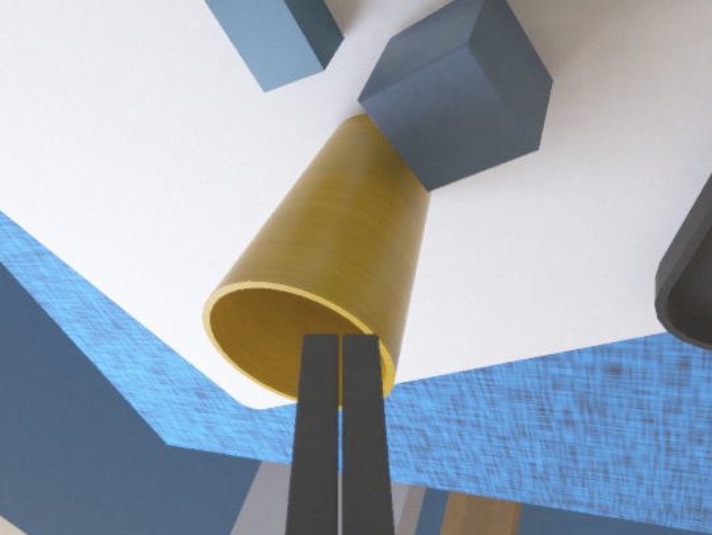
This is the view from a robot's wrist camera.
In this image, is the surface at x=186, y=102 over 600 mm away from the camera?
No

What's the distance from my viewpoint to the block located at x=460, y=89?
21.5 cm

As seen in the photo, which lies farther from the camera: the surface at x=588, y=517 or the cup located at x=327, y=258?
The surface at x=588, y=517

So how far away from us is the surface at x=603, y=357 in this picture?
36.5 cm

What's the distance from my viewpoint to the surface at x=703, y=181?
26.5 cm

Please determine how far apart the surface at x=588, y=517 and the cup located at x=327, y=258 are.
212.9 cm

